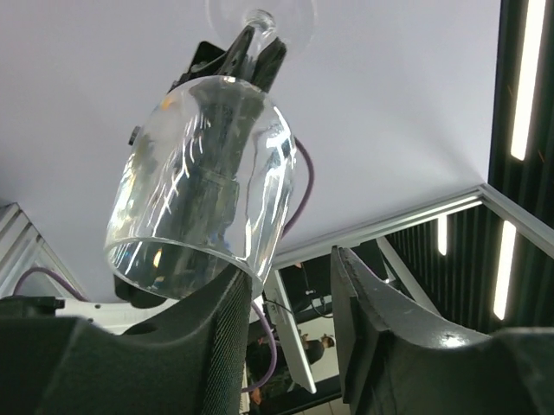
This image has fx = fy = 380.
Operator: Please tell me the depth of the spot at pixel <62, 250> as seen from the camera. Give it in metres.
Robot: 0.763 m
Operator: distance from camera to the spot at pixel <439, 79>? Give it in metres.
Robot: 0.688 m
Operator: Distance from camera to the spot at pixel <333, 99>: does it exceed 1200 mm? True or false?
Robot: false
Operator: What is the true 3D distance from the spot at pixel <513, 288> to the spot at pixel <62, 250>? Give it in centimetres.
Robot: 293.1 cm
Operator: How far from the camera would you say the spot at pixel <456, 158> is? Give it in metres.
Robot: 0.791 m
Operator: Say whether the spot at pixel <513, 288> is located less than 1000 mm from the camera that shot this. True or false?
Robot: false
